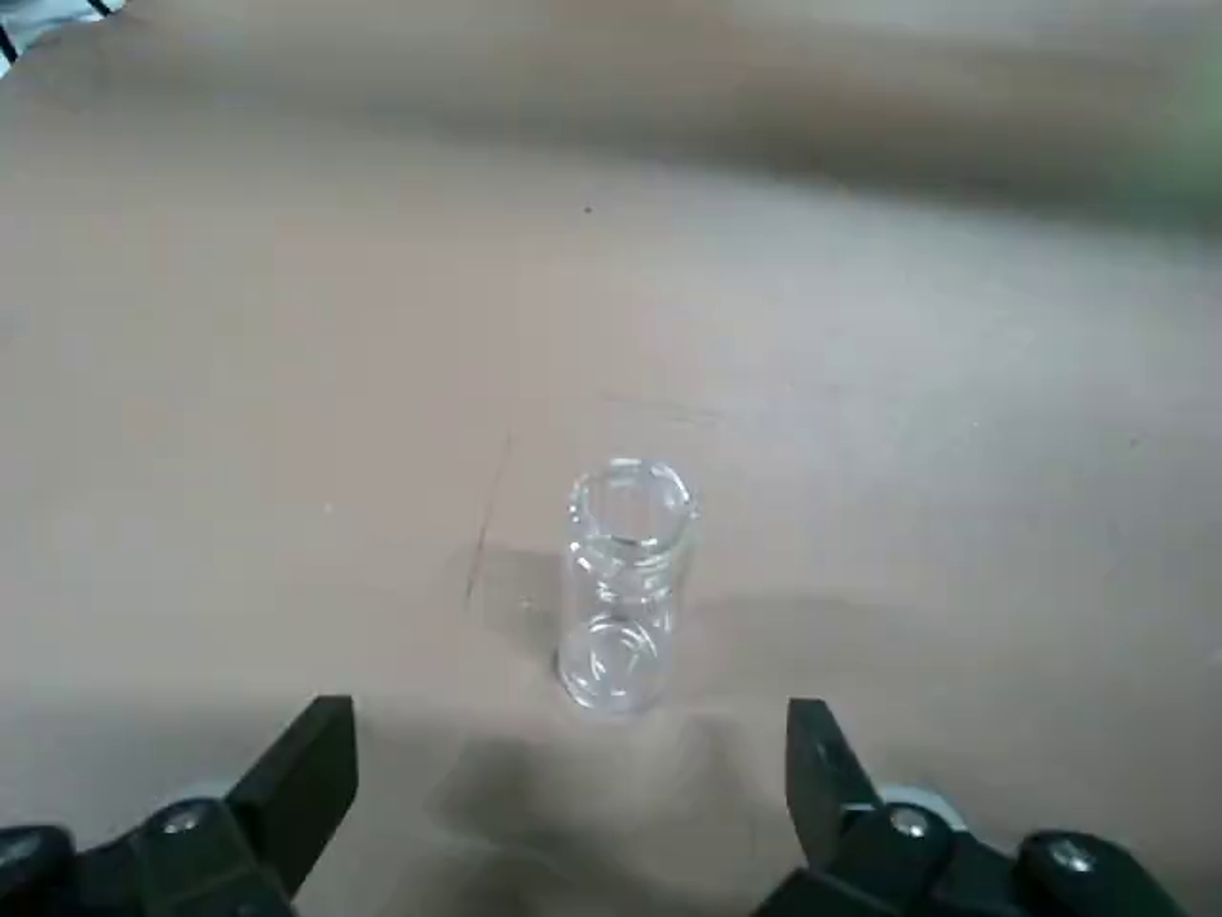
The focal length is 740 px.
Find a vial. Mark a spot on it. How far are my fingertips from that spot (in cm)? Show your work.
Where the fingertips would meet: pixel (575, 709), depth ~ 15.6 cm
Vial: pixel (634, 511), depth ~ 17.5 cm
Forward = object depth - fingertip depth = 17.5 - 15.6 = 1.9 cm
Right of the fingertips ~ 1.3 cm
Down from the fingertips ~ -4.1 cm
Total distance = sqrt(forward**2 + right**2 + down**2) = sqrt(1.9**2 + 1.3**2 + (-4.1)**2) = 4.7 cm
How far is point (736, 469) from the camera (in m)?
0.240
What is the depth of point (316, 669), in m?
0.189
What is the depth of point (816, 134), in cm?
38.9
